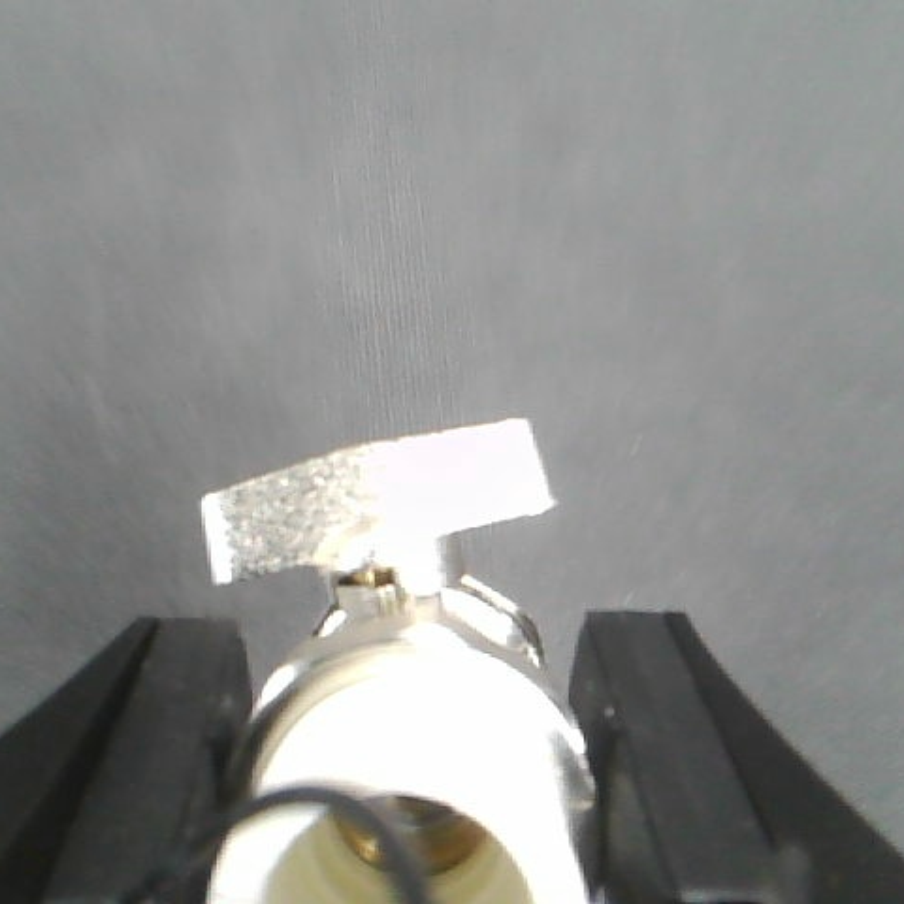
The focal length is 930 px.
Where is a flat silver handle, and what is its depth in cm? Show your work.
Pixel: (373, 498)
Opposite edges: (208, 539), (544, 471)
Size in the image = sqrt((544 - 208)^2 + (539 - 471)^2) = 343 px
Real size ≈ 4.2 cm
Depth = focal length * real size / size in the image = 930 * 4.2 / 343 = 11.4 cm
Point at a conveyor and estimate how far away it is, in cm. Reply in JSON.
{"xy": [377, 226], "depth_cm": 34.2}
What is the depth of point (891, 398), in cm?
31.7
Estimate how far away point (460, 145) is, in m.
0.352
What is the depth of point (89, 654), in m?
0.295
